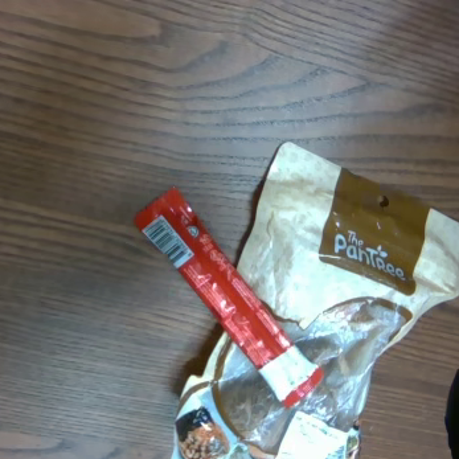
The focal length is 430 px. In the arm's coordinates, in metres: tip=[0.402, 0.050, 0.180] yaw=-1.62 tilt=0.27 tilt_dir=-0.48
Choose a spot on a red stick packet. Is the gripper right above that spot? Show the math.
Red stick packet: at (167, 222)
Spot straight below the gripper: (178, 233)
Error right in the image ~ -0.007 m
Error up in the image ~ 0.007 m
Image right, in the arm's axes = (cos(yaw), sin(yaw)) = (cos(-1.62), sin(-1.62)) = (-0.049, -0.999)
Image up, in the arm's axes = (-sin(yaw), cos(yaw)) = (0.999, -0.049)
Move = error right * image right + error up * image up = -0.007 * (-0.049, -0.999) + 0.007 * (0.999, -0.049) = (0.007, 0.007) m
Target = tip + move = (0.402, 0.050) + (0.007, 0.007) = (0.409, 0.057) m
Length of the move = sqrt(0.007**2 + 0.007**2) = 0.010 m
Lined up (within 0.02 m)? 0.010 < 0.02, so yes
